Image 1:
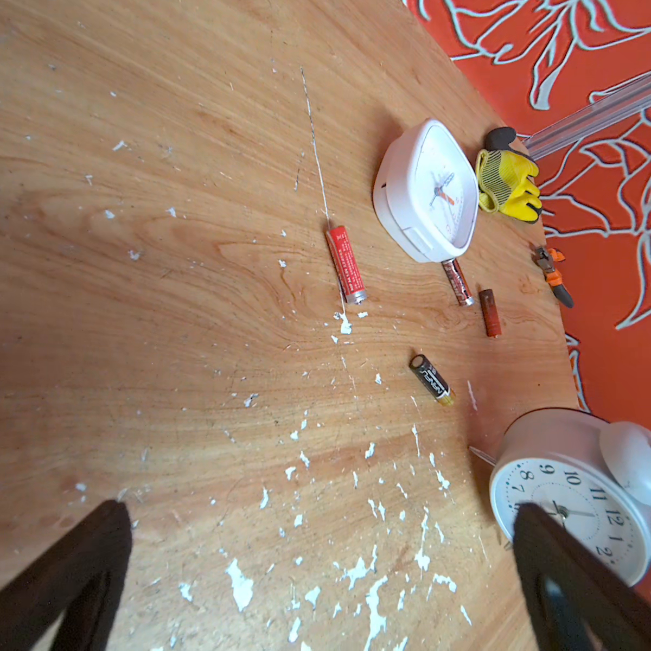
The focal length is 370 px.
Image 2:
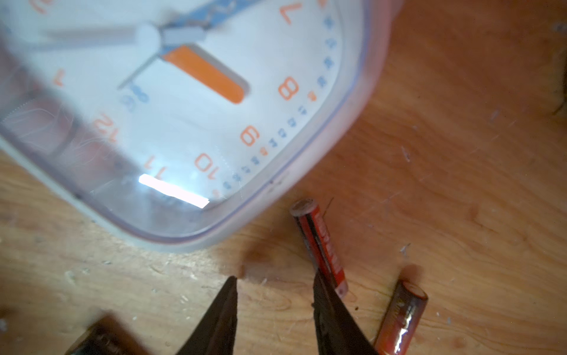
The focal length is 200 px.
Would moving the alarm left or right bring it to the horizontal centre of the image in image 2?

right

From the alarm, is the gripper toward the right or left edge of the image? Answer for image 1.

left

